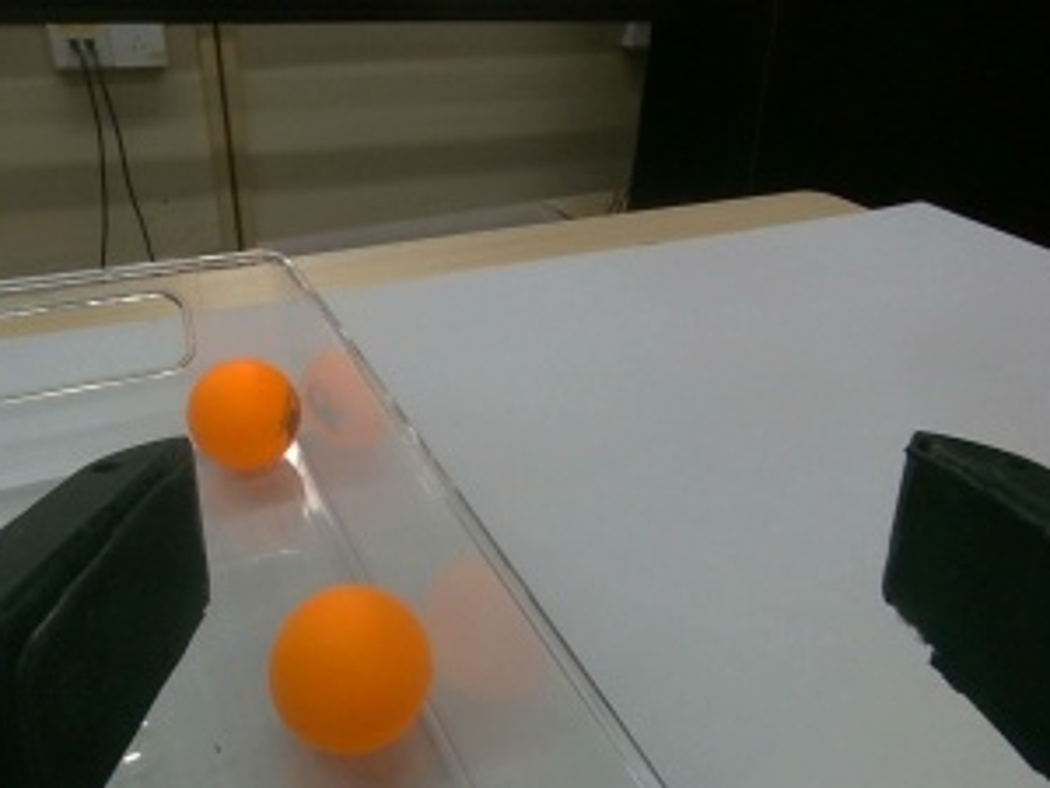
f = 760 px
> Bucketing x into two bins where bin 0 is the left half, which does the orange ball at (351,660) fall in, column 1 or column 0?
Column 0.
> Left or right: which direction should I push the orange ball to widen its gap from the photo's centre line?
Left.
